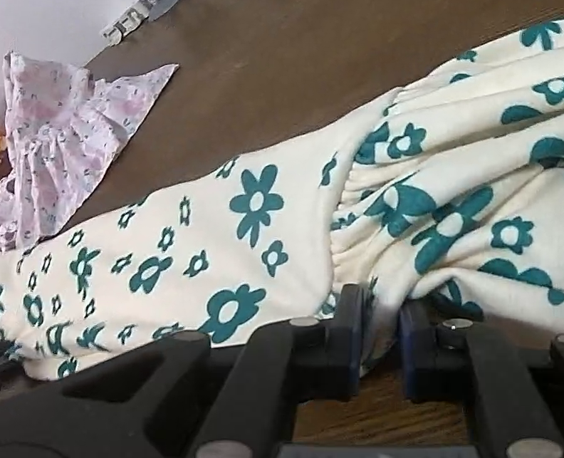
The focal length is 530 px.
How big is the depth gap between the spot at pixel (x=389, y=77) and the spot at pixel (x=282, y=296)? Give it in m.

0.088 m.

Need to know the nearer one: the spot at pixel (x=152, y=389) or the spot at pixel (x=259, y=194).

The spot at pixel (x=152, y=389).

How far is the spot at pixel (x=282, y=296) to the spot at pixel (x=259, y=194)? Give it in m.

0.040 m.

From where this photo was taken, how far away is the spot at pixel (x=81, y=214)? Give it in m.

0.440 m.

How far away from the viewer does the spot at pixel (x=81, y=92) sit? Give it in m.

0.539 m.

Compute the depth of the spot at pixel (x=384, y=267) in camera coordinates. Give it in m.

0.144 m.

